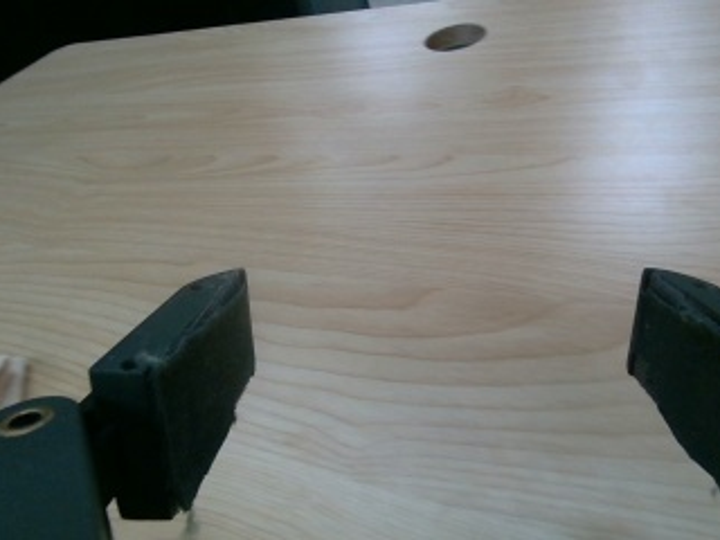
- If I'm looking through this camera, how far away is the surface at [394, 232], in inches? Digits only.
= 9.6
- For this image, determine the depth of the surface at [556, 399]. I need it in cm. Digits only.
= 16.2
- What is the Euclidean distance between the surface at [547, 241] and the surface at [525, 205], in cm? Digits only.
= 2.7
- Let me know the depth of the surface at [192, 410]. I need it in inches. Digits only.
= 3.0
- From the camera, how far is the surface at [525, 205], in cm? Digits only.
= 23.1
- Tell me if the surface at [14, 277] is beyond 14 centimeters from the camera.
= Yes.
